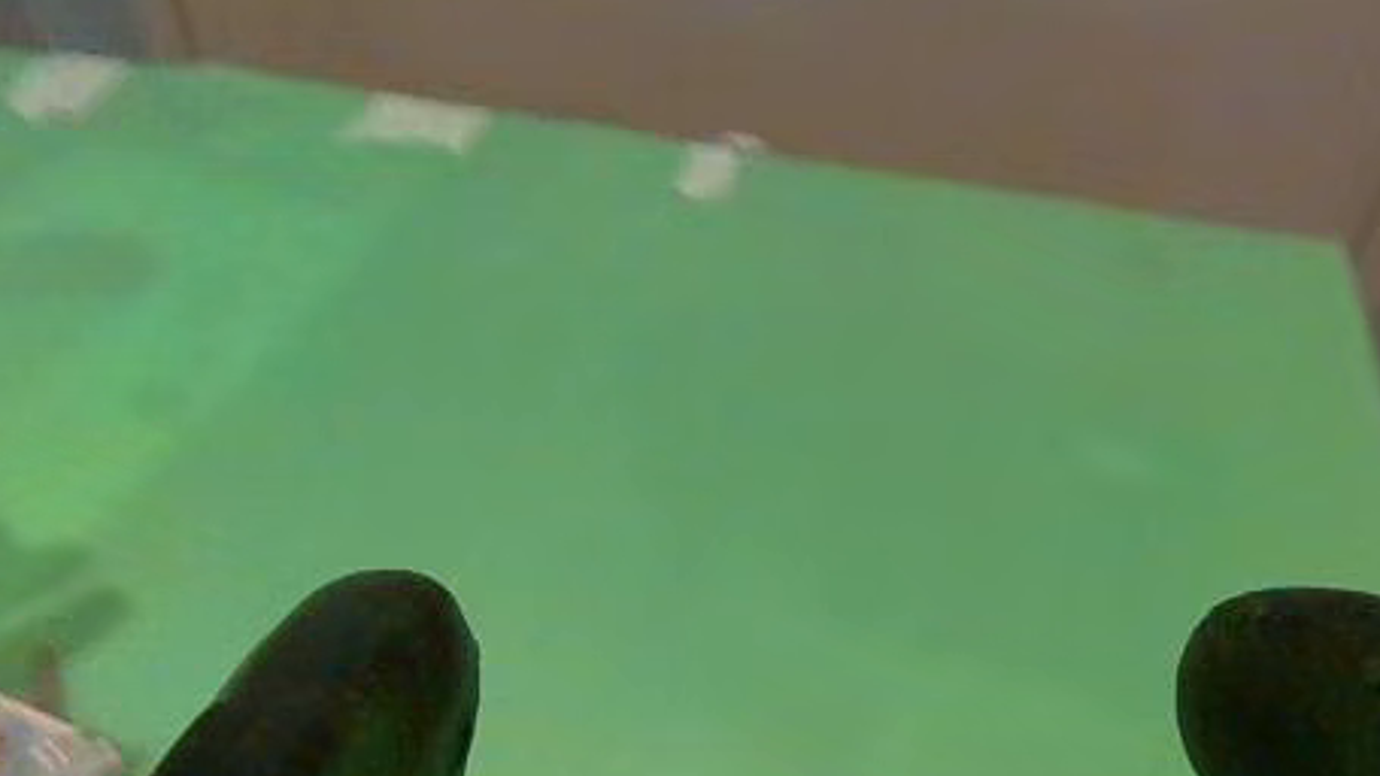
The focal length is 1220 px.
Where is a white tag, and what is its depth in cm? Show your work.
Position in the image: (392, 119)
Opposite edges: (358, 116), (485, 130)
Span in the image = √((485 − 358)² + (130 − 116)²) = 128 px
Physical span ≈ 4.8 cm
Depth = focal length × physical span ÷ span in the image = 1220 × 4.8 ÷ 128 = 45.8 cm
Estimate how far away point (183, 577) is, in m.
0.299
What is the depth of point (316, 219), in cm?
40.8
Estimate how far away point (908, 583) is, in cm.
31.6
